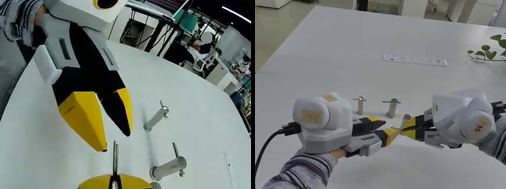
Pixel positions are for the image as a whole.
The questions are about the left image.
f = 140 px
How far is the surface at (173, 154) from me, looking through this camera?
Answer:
around 23.9 cm
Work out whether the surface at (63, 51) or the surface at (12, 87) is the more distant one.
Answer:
the surface at (12, 87)
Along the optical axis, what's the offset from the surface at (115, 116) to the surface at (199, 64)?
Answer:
around 205.0 cm
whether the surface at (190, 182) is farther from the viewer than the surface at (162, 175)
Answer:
yes
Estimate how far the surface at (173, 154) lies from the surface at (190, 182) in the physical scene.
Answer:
around 7.3 cm
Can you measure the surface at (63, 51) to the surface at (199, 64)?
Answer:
around 257.5 cm
